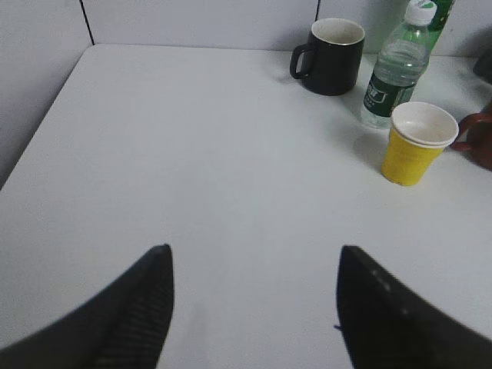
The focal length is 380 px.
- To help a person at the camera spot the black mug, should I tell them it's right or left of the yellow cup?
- Left.
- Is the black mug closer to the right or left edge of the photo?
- Right.
